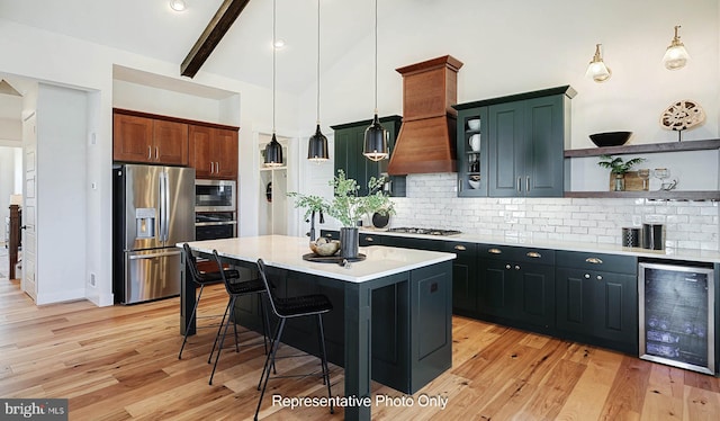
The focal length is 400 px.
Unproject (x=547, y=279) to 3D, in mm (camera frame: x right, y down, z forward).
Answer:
(1771, 654, 3752)

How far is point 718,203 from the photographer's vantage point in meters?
3.43

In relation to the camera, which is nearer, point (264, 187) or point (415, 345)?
point (415, 345)

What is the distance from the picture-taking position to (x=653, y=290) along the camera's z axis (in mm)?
3197

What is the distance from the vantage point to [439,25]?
5324 millimetres

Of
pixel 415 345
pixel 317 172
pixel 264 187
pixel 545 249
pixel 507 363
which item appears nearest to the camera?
pixel 415 345

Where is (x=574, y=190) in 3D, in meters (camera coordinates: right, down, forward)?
(2.25, -0.21, 4.16)

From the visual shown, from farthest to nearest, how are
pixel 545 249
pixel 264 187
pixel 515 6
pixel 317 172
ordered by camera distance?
pixel 264 187 → pixel 317 172 → pixel 515 6 → pixel 545 249

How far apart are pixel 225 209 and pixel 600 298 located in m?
4.90

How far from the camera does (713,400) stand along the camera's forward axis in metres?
2.58

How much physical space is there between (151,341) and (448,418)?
2713 millimetres

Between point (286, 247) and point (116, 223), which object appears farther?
point (116, 223)

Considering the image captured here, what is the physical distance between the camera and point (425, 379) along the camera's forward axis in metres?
2.76

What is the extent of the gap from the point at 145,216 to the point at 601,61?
5304 millimetres

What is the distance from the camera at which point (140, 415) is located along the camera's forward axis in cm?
237

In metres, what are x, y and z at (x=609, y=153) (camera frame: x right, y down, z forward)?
(2.34, -0.53, 3.73)

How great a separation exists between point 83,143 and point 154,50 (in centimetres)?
148

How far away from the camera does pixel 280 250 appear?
3.22 metres

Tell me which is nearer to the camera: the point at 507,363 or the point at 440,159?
the point at 507,363

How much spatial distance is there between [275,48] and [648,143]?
15.8 feet

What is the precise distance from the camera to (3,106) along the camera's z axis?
6.97 m

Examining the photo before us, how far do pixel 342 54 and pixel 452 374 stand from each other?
5.17 meters

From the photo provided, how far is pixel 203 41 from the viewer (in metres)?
4.97
